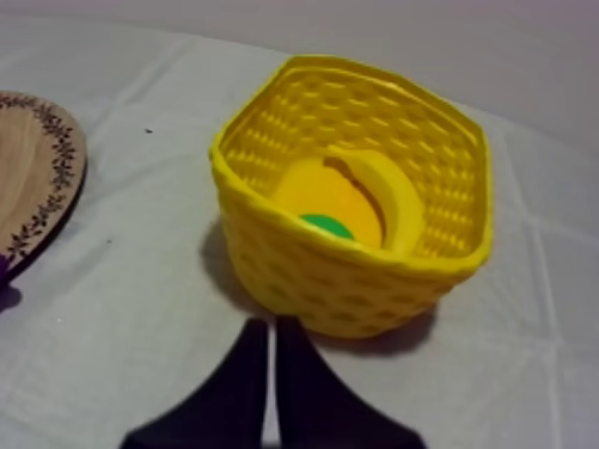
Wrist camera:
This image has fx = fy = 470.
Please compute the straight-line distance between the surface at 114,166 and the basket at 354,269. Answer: About 10.0 in
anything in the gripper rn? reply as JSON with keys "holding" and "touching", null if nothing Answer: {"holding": null, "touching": null}
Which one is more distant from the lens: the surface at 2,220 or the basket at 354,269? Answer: The surface at 2,220
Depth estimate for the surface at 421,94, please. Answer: About 14.8 in
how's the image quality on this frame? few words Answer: dim, slightly soft and grainy
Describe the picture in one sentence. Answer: A yellow woven-look basket holding a toy banana, an orange-yellow item and a green item sits on a white cloth, with part of a round wooden board with a dark leafy border at the left and dark gripper fingers at the bottom.
